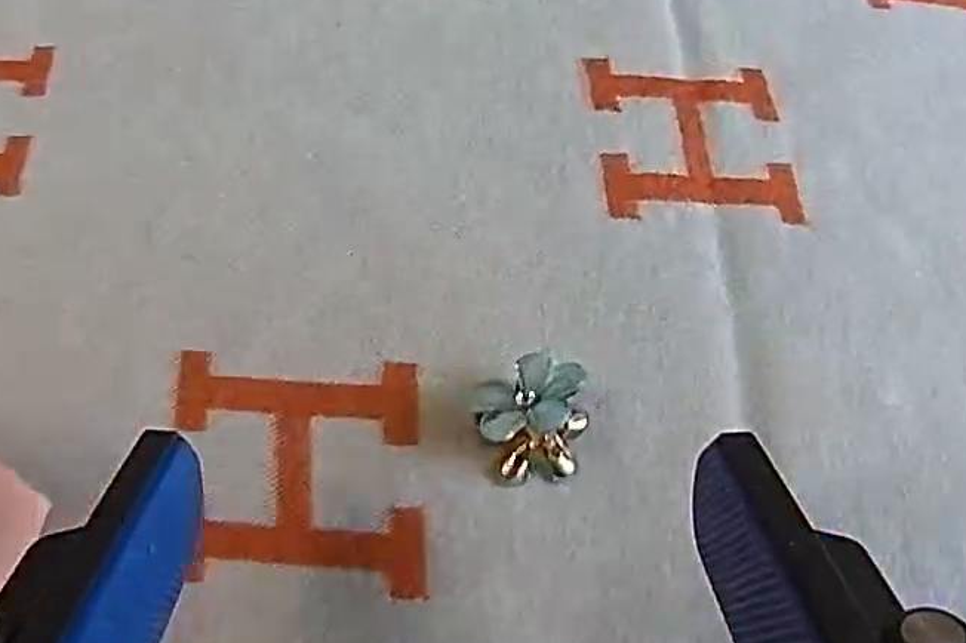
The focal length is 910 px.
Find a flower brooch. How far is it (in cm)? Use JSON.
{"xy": [528, 414], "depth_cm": 15.7}
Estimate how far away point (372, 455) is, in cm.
16.0
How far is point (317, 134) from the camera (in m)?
0.197
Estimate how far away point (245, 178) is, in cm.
19.1
